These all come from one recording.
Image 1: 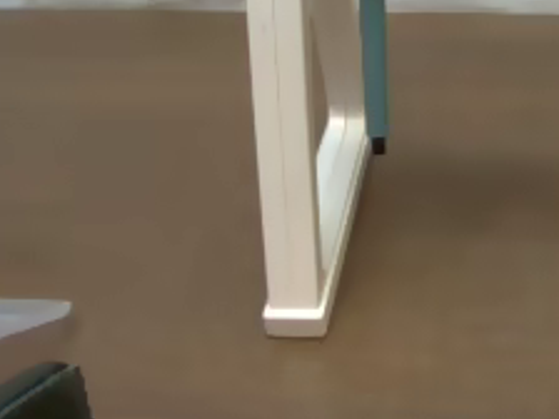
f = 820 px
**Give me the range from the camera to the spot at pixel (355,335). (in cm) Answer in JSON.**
{"result_cm": 34.8}

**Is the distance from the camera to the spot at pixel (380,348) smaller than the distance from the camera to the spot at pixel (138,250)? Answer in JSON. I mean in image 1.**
{"result": true}

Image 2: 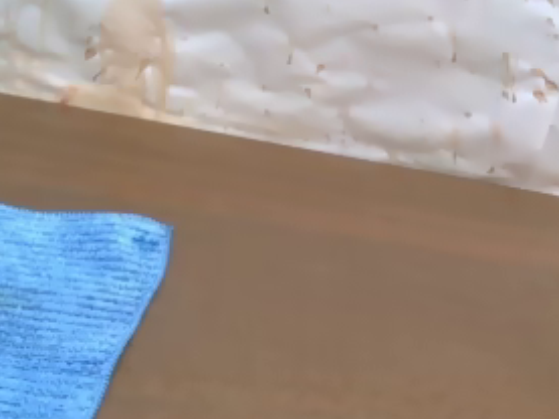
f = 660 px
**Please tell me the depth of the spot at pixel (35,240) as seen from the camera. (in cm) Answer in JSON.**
{"result_cm": 41.7}

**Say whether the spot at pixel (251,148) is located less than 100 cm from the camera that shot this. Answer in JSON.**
{"result": true}

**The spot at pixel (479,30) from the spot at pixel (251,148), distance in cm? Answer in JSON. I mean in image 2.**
{"result_cm": 23.0}

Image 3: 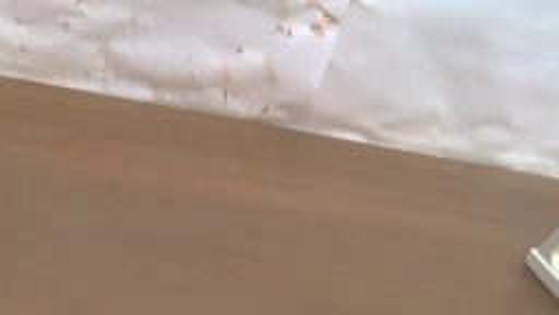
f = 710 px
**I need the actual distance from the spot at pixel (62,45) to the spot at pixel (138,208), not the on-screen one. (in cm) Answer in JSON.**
{"result_cm": 19.5}

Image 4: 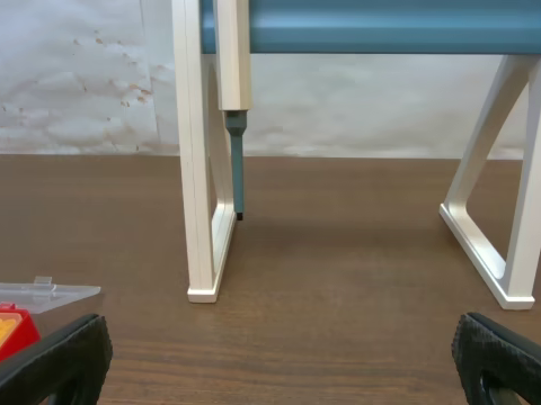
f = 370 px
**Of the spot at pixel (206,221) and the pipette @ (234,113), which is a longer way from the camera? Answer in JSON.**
{"result": "spot at pixel (206,221)"}

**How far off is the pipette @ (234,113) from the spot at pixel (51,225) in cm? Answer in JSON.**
{"result_cm": 31.7}

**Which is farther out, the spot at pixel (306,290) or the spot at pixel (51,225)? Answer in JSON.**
{"result": "spot at pixel (51,225)"}

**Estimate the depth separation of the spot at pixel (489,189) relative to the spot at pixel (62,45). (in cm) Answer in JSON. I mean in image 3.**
{"result_cm": 12.5}

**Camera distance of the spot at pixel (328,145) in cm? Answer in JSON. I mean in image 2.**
{"result_cm": 62.4}

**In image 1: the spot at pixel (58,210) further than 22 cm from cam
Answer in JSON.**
{"result": true}

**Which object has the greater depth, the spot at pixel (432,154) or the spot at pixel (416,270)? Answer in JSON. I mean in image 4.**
{"result": "spot at pixel (432,154)"}

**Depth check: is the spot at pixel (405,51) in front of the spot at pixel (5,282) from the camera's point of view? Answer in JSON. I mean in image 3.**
{"result": false}

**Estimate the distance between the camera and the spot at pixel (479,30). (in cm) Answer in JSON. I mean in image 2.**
{"result_cm": 57.0}

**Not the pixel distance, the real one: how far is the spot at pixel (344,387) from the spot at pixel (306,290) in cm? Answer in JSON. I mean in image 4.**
{"result_cm": 10.1}

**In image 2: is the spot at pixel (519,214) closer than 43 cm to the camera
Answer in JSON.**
{"result": false}

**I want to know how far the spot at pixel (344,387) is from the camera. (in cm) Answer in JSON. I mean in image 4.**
{"result_cm": 26.3}

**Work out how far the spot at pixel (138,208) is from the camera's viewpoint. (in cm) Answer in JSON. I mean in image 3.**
{"result_cm": 46.5}

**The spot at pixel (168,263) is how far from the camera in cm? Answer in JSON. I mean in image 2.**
{"result_cm": 42.6}

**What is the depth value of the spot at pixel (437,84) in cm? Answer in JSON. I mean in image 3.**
{"result_cm": 70.5}

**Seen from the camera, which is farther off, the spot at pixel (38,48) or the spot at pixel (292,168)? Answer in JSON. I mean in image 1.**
{"result": "spot at pixel (38,48)"}

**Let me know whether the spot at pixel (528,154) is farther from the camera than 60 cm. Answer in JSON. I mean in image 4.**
{"result": false}

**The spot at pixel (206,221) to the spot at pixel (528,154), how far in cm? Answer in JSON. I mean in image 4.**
{"result_cm": 26.3}

